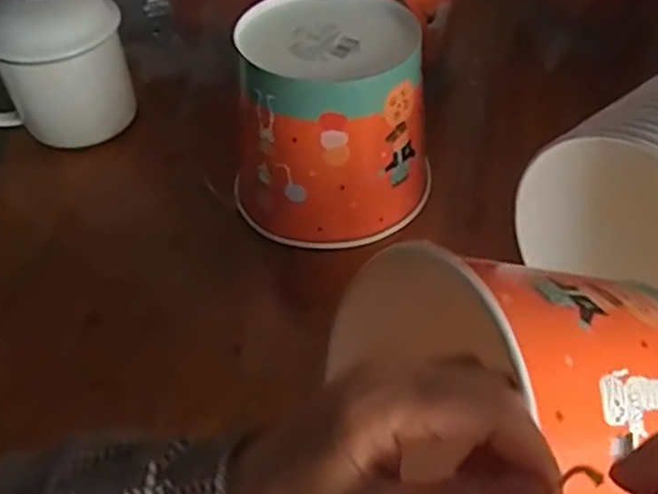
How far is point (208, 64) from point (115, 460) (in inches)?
18.30

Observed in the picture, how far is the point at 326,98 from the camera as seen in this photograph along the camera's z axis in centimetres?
45.6

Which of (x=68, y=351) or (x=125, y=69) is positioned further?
(x=125, y=69)

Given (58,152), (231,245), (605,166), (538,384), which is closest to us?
(538,384)

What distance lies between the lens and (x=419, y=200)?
1.815 feet

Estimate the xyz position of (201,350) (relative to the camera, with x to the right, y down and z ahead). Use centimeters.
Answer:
(-8.7, 7.1, 48.5)

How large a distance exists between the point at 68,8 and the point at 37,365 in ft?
0.945

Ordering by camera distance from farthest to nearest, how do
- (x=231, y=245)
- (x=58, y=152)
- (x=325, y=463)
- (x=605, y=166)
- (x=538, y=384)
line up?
(x=58, y=152) > (x=231, y=245) > (x=605, y=166) > (x=538, y=384) > (x=325, y=463)

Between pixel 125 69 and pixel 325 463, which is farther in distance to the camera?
pixel 125 69

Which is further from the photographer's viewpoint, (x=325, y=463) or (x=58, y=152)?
(x=58, y=152)

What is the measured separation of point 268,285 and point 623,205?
0.828 feet

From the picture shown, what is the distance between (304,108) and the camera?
461 millimetres

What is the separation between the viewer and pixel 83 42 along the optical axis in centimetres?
57.3

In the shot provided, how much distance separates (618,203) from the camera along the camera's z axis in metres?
0.449

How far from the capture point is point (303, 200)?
1.678ft

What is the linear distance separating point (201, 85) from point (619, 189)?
0.392 m

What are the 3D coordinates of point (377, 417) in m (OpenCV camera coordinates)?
(0.015, 0.053, 0.216)

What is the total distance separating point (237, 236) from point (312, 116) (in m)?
0.132

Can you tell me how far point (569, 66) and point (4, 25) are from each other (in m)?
0.505

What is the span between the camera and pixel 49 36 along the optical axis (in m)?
0.568

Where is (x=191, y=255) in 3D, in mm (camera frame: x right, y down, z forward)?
(-104, 6, 537)

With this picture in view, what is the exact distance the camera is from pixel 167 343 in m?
0.493

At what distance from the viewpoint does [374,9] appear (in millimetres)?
514
